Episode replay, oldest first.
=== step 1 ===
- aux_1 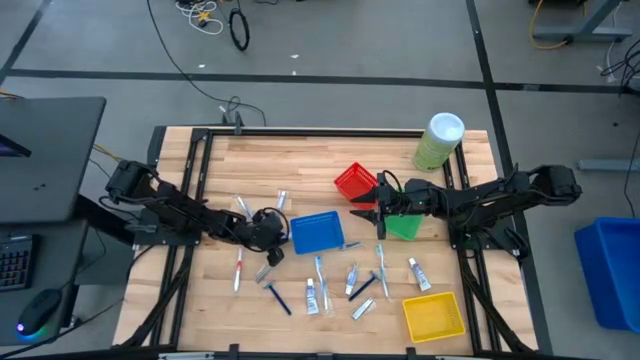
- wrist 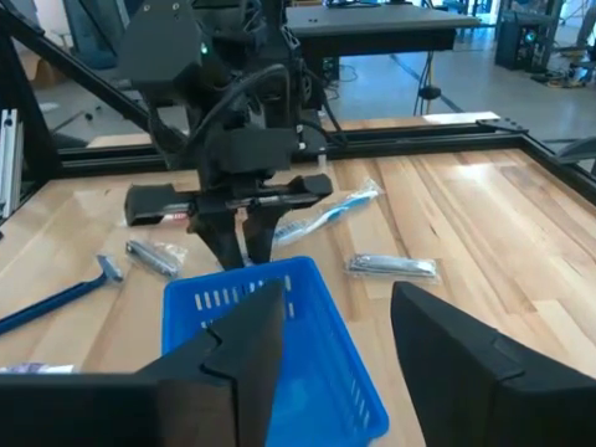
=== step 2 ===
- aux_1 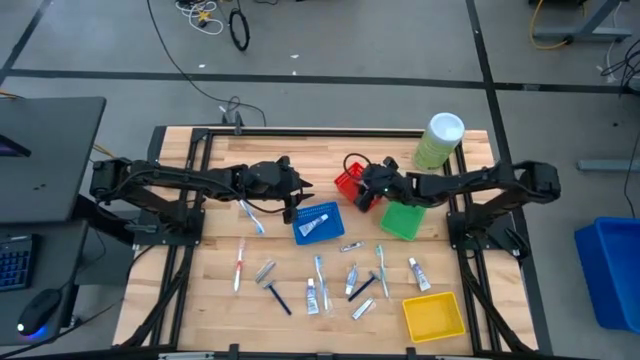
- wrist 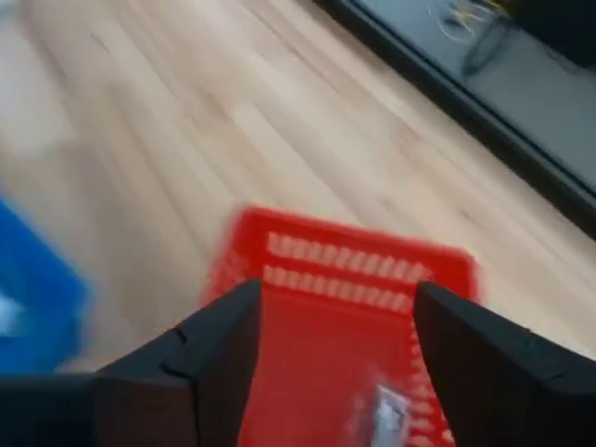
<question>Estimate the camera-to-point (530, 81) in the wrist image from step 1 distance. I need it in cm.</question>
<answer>396.0</answer>
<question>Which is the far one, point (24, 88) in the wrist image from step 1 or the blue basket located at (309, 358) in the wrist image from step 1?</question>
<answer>point (24, 88) in the wrist image from step 1</answer>
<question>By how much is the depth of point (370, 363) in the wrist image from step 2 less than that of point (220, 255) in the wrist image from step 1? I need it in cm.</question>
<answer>14.7</answer>
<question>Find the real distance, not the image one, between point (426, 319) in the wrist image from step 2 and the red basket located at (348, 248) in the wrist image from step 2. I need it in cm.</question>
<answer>9.0</answer>
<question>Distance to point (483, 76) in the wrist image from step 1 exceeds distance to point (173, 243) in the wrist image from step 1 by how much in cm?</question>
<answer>373.9</answer>
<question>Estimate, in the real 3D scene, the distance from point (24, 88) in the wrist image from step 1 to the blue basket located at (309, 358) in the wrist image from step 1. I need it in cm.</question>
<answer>52.7</answer>
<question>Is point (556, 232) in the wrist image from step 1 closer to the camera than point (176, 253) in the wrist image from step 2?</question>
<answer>No.</answer>
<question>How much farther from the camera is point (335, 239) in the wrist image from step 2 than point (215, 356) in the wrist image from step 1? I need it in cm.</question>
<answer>12.0</answer>
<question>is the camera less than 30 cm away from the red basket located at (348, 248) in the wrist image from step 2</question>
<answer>Yes.</answer>
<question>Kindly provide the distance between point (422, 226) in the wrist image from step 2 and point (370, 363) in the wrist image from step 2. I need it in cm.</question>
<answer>9.8</answer>
